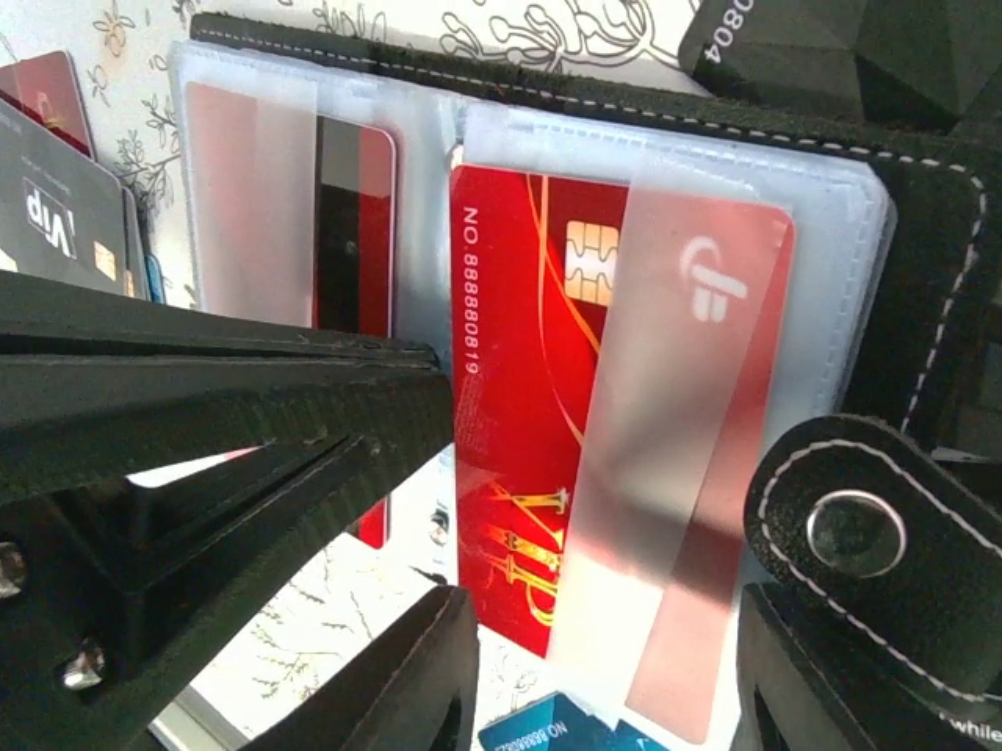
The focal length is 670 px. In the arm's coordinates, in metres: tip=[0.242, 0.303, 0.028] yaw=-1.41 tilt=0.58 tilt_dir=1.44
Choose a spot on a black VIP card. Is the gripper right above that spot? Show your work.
Black VIP card: at (58, 199)
Going straight down, the gripper lands at: (650, 586)
Error right in the picture ≈ -0.199 m
Error up in the picture ≈ 0.060 m
Picture right, in the arm's axes = (cos(yaw), sin(yaw)) = (cos(-1.41), sin(-1.41)) = (0.160, -0.987)
Picture up, in the arm's axes = (-sin(yaw), cos(yaw)) = (0.987, 0.160)
Move = error right * picture right + error up * picture up = -0.199 * (0.160, -0.987) + 0.060 * (0.987, 0.160) = (0.027, 0.206) m
New position = tip + move = (0.242, 0.303) + (0.027, 0.206) = (0.269, 0.509) m
Distance to move = sqrt(0.027^2 + 0.206^2) = 0.208 m
Lined up (within 0.02 m)? 0.208 >= 0.02, so no
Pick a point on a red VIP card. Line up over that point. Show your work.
Red VIP card: at (35, 85)
Going straight down, the gripper lands at: (650, 586)
Error right in the picture ≈ -0.201 m
Error up in the picture ≈ 0.090 m
Picture right, in the arm's axes = (cos(yaw), sin(yaw)) = (cos(-1.41), sin(-1.41)) = (0.160, -0.987)
Picture up, in the arm's axes = (-sin(yaw), cos(yaw)) = (0.987, 0.160)
Move = error right * picture right + error up * picture up = -0.201 * (0.160, -0.987) + 0.090 * (0.987, 0.160) = (0.057, 0.213) m
New position = tip + move = (0.242, 0.303) + (0.057, 0.213) = (0.299, 0.516) m
Distance to move = sqrt(0.057^2 + 0.213^2) = 0.220 m
Lined up to begin with (within 0.02 m)? 0.220 >= 0.02, so no
